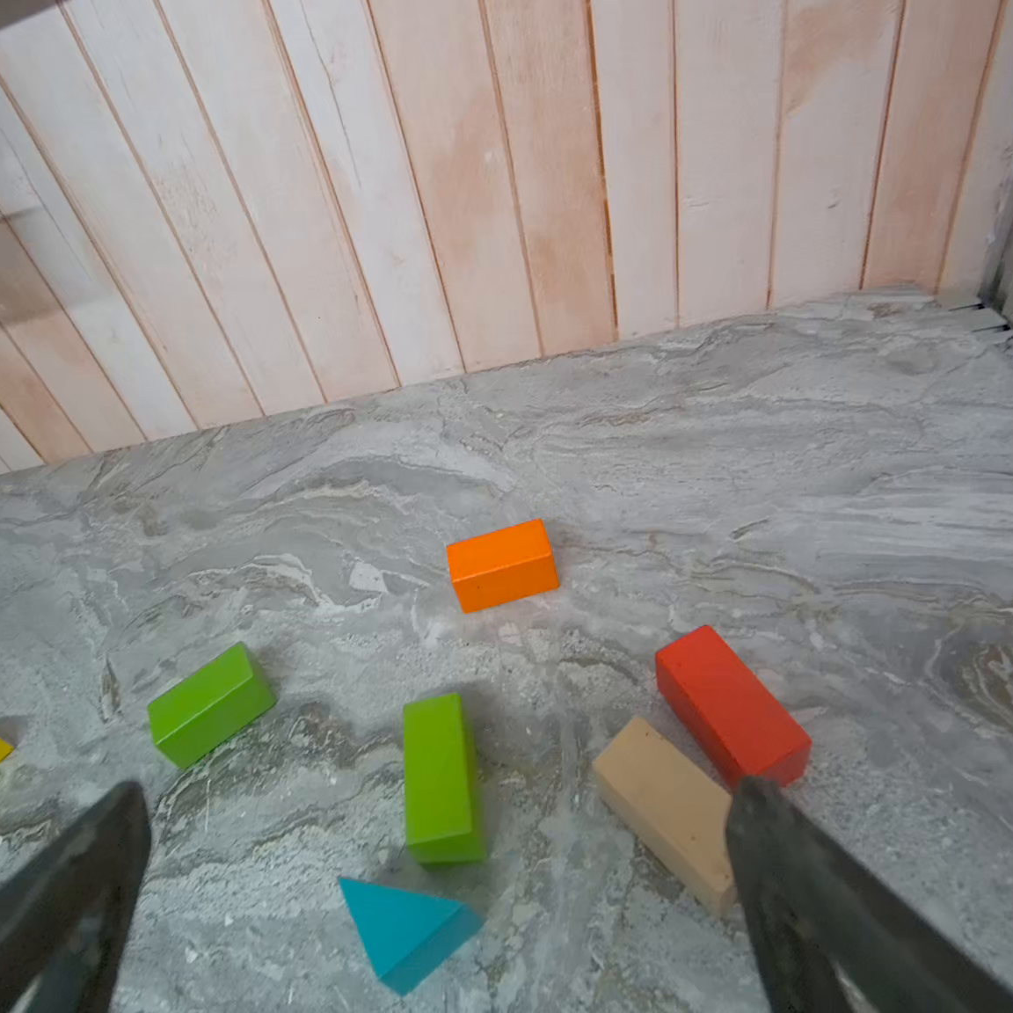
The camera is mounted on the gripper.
What does the green brick located at (222,699) measure across? Report lengths in mm. -> about 40 millimeters
Along the viewing direction, how far away is the red brick located at (754,739)? Report lengths in mm. -> about 234 millimeters
Which is nearest the camera out of the tan block located at (661,795) and the green brick located at (222,699)? -> the tan block
